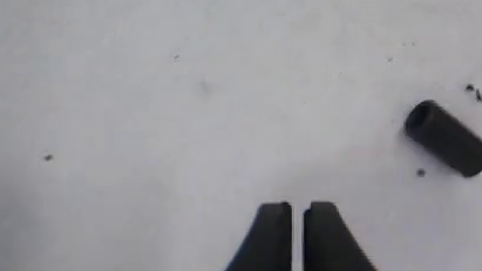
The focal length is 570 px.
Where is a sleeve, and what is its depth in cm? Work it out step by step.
Position in the image: (449, 137)
Edges: (434, 156), (461, 122)
Apparent span = √((461 - 434)² + (156 - 122)²) = 43 px
Real span ≈ 1.9 cm
Distance from the camera = focal length · real span / apparent span = 570 · 1.9 / 43 = 25.2 cm
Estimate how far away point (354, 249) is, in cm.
9.3
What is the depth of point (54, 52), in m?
0.21
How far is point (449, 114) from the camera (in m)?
0.26
